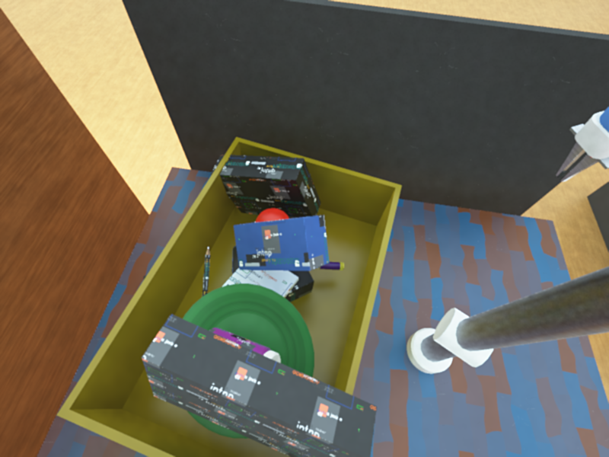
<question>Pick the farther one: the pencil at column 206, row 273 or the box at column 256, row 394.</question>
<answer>pencil</answer>
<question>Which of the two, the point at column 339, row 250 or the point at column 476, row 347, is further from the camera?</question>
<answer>point at column 339, row 250</answer>
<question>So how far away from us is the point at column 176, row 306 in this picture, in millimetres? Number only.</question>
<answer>686</answer>
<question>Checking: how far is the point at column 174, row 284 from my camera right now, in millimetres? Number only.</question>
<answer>647</answer>
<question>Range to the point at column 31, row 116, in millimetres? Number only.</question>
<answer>670</answer>
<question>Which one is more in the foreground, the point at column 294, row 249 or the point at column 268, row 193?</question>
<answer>point at column 294, row 249</answer>
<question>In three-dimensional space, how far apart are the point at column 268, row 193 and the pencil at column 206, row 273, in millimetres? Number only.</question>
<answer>217</answer>
